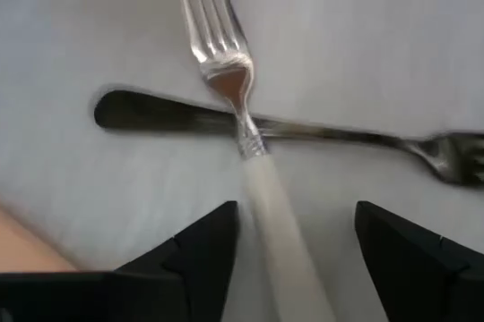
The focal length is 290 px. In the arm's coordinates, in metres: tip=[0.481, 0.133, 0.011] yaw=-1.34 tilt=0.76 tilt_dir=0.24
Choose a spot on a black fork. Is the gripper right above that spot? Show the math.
Black fork: pixel (159, 113)
Where the gripper would land: (294, 218)
Gap right in the image ≈ -0.058 m
Gap up in the image ≈ 0.045 m
Image right, in the arm's axes = (cos(yaw), sin(yaw)) = (cos(-1.34), sin(-1.34)) = (0.229, -0.973)
Image up, in the arm's axes = (-sin(yaw), cos(yaw)) = (0.973, 0.229)
Move = gap right × image right + gap up × image up = -0.058 × (0.229, -0.973) + 0.045 × (0.973, 0.229) = (0.031, 0.067) m
Goal = tip + move = (0.481, 0.133) + (0.031, 0.067) = (0.512, 0.200) m
Length of the move = √(0.031² + 0.067²) = 0.074 m
Lined up (within 0.02 m)? 0.074 ≥ 0.02, so no
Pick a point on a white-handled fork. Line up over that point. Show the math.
White-handled fork: pixel (271, 210)
Where the gripper would land: (294, 218)
Gap right in the image ≈ -0.010 m
Gap up in the image ≈ 0.003 m
Image right, in the arm's axes = (cos(yaw), sin(yaw)) = (cos(-1.34), sin(-1.34)) = (0.229, -0.973)
Image up, in the arm's axes = (-sin(yaw), cos(yaw)) = (0.973, 0.229)
Move = gap right × image right + gap up × image up = -0.010 × (0.229, -0.973) + 0.003 × (0.973, 0.229) = (0.001, 0.010) m
Goal = tip + move = (0.481, 0.133) + (0.001, 0.010) = (0.482, 0.143) m
Length of the move = √(0.001² + 0.010²) = 0.010 m
Lined up before moving (within 0.02 m)? 0.010 < 0.02, so yes
